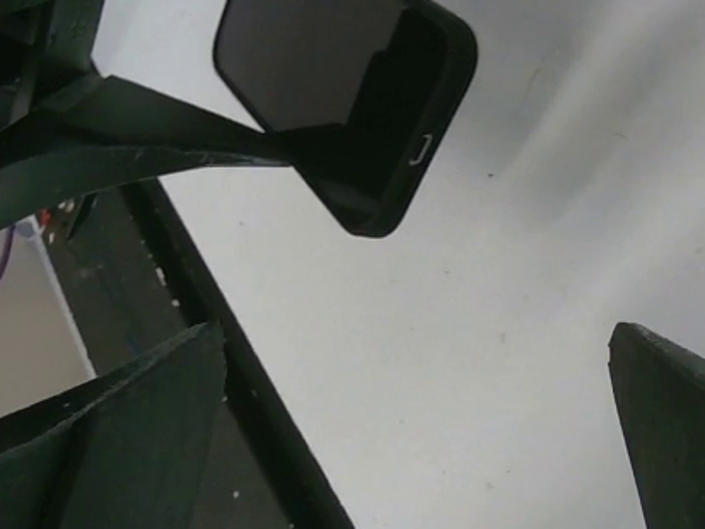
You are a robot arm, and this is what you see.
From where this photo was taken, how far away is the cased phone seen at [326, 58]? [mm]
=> 241 mm
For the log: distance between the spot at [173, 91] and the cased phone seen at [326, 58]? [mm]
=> 250 mm
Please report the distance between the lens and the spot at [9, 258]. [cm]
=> 66.0 cm
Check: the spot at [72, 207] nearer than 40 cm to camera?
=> No
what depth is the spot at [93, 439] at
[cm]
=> 9.4 cm
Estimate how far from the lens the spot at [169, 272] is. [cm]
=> 46.9 cm
